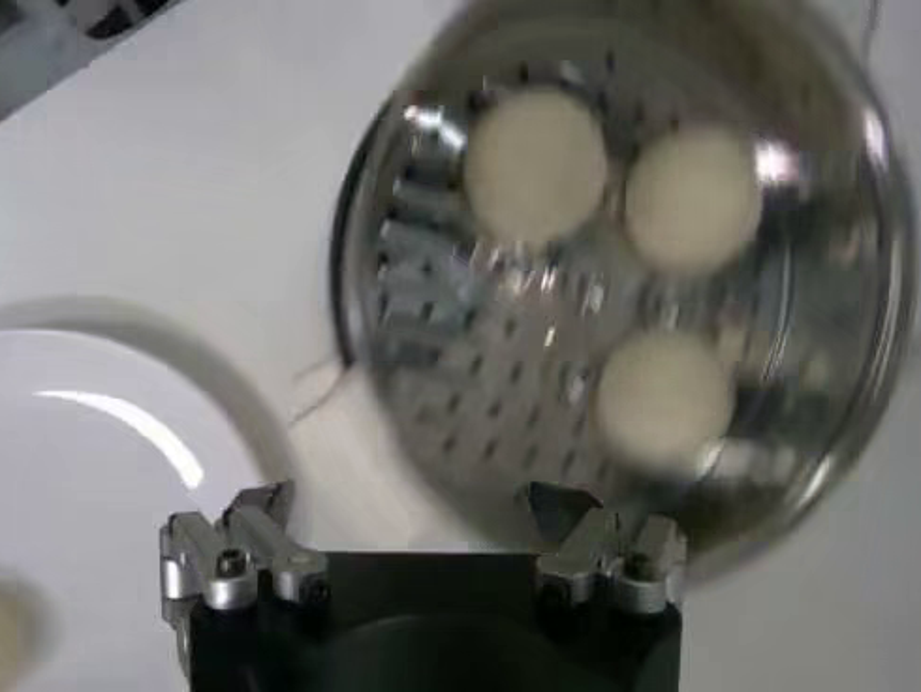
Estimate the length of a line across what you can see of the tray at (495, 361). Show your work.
Physical size ≈ 29.1 cm
Edge pixels: (335, 287), (912, 287)
Size in the image = 912 − 335 = 577 px
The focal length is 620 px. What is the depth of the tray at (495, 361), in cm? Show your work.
Depth = focal length × physical size ÷ size in the image = 620 × 29.1 ÷ 577 = 31.3 cm
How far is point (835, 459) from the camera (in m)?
0.302
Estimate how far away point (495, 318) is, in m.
0.339
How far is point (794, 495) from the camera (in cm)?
30.0
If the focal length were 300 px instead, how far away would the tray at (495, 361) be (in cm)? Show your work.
Depth = focal length × physical size ÷ size in the image = 300 × 29.1 ÷ 577 = 15.1 cm
